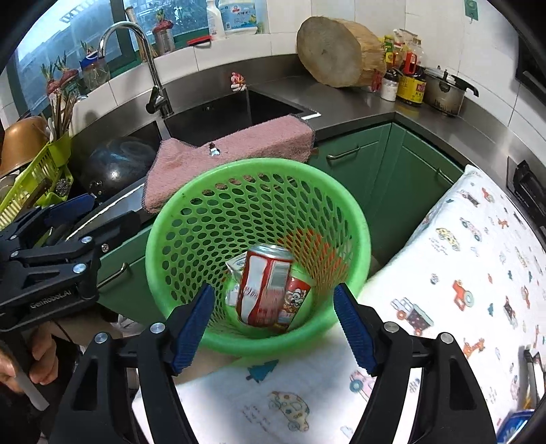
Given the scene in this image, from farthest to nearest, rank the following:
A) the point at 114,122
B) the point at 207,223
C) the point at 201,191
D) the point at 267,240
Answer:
the point at 114,122
the point at 267,240
the point at 207,223
the point at 201,191

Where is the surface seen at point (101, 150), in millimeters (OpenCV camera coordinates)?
(-444, -214, 380)

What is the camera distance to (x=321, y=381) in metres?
0.148

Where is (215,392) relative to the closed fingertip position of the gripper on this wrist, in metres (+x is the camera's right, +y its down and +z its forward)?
(-0.054, 0.110, 0.017)

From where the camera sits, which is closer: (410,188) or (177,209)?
(177,209)

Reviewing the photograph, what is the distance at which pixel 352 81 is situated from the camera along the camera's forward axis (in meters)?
0.533

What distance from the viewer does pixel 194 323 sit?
0.082 m

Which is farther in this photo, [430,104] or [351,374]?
[430,104]

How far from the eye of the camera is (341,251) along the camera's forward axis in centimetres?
26.9

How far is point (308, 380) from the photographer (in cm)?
15.0

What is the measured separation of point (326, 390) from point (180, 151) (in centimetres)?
48.1

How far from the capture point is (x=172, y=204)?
0.271 meters

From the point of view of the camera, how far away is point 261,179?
328 millimetres

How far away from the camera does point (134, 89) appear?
0.486 metres

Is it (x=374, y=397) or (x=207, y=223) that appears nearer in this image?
(x=374, y=397)

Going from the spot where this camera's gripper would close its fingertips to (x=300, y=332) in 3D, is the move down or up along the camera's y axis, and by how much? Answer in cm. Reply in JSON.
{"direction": "down", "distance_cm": 5.0}

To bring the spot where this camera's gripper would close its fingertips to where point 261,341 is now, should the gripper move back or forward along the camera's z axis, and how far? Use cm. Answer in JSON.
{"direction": "forward", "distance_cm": 3.4}

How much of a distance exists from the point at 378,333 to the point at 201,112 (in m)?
0.769

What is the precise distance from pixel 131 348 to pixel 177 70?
0.837 metres

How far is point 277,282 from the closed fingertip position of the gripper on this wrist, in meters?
0.154

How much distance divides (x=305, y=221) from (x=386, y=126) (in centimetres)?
49.0

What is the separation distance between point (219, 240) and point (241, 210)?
0.071 metres

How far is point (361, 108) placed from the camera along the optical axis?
1.667 feet

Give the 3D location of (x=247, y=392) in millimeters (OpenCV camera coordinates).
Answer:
(-22, 143, 146)

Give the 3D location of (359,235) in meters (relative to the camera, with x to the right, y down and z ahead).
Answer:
(0.096, 0.003, 0.219)

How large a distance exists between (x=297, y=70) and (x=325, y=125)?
577 mm

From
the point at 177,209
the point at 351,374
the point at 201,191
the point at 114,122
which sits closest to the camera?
the point at 351,374
